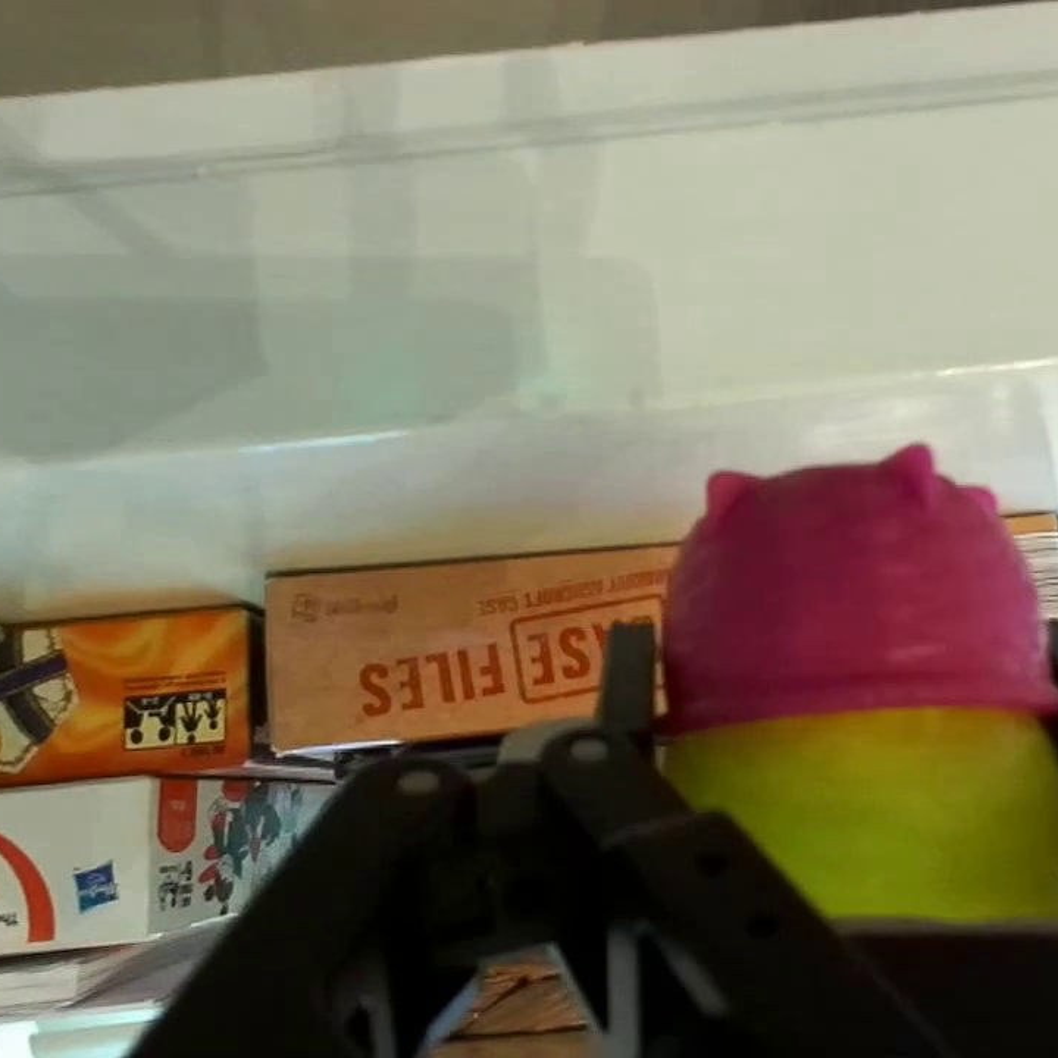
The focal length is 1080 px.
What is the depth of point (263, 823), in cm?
38.8
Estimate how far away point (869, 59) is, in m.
0.261
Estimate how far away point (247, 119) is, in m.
0.255
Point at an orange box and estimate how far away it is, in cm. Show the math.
Pixel: (85, 700)
Endpoints: (60, 624), (73, 779)
Apparent size = √((73 − 60)² + (779 − 624)²) = 156 px
True size ≈ 5.1 cm
Distance = focal length × true size / apparent size = 1080 × 5.1 / 156 = 35.3 cm
